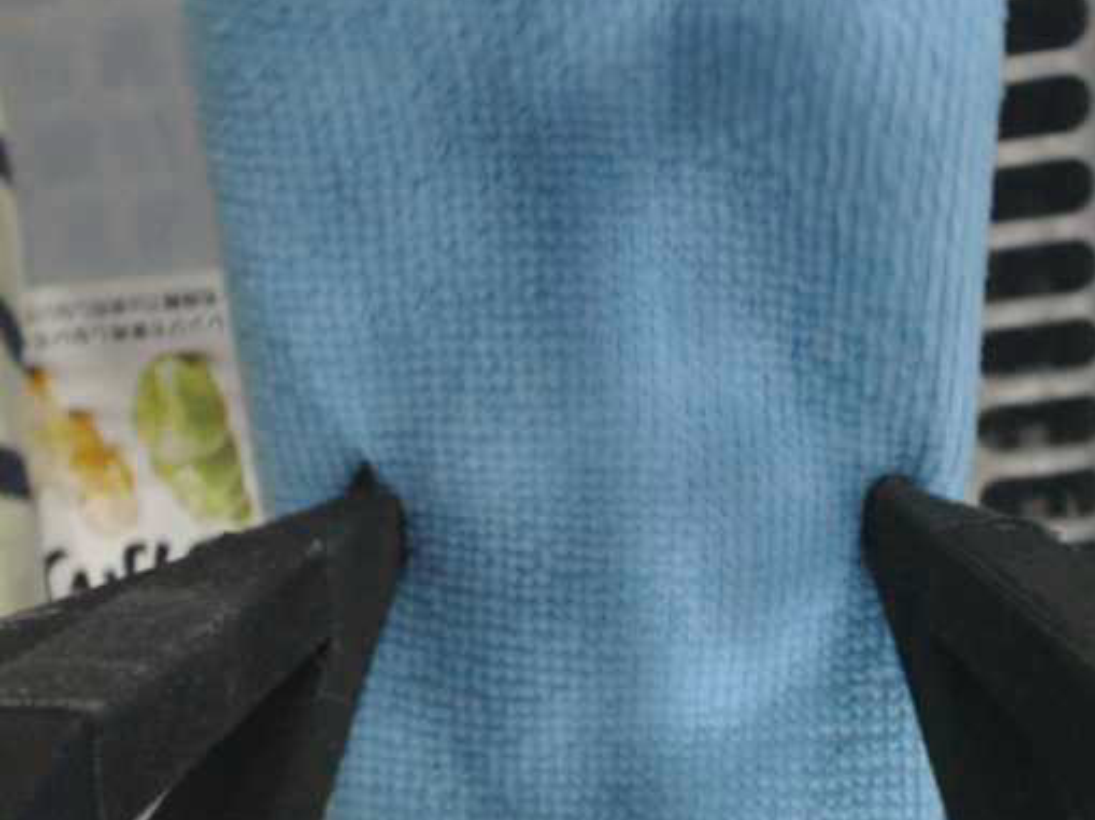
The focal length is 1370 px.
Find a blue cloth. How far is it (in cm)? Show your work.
Location: (605, 233)
Edges: (259, 437), (969, 437)
Size in pixels = 969 − 259 = 710 px
True size ≈ 8.4 cm
Distance = focal length × true size / size in pixels = 1370 × 8.4 / 710 = 16.2 cm
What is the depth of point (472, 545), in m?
0.160
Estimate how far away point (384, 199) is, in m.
0.137
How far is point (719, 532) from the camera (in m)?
0.160
